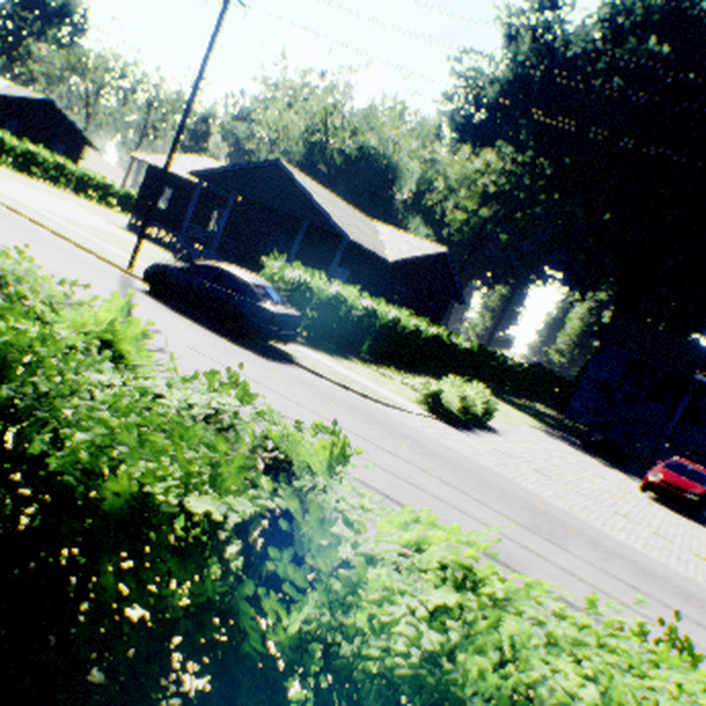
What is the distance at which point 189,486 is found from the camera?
2375mm

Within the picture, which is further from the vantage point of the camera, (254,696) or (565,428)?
(565,428)

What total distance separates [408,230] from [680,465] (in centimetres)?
4941

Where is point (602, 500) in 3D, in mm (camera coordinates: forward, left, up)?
(18079, -6802, -4111)

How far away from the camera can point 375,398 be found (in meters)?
17.5

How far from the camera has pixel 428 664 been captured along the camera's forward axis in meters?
1.87

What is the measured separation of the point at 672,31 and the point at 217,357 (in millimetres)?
45154

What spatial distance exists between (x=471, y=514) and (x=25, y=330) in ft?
28.4

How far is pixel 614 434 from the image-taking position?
102 feet

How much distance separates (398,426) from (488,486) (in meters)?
2.85

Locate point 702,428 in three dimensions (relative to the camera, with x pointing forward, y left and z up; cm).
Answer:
(3327, -1725, -390)

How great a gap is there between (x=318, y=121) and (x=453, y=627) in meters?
70.5

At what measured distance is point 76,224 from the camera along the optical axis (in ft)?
99.7

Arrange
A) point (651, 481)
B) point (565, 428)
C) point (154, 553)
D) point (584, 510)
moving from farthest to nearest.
point (565, 428)
point (651, 481)
point (584, 510)
point (154, 553)

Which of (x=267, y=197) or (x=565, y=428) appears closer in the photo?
(x=267, y=197)

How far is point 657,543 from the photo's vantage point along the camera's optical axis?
14892 mm

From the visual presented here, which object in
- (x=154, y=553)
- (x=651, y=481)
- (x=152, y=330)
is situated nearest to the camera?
(x=154, y=553)

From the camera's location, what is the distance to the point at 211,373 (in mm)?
3510

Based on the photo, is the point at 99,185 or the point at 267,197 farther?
the point at 99,185

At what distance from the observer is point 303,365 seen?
17.6 m

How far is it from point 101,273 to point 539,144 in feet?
147

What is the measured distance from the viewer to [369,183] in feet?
224

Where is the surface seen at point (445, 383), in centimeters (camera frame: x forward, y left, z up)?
(2027, -276, -102)
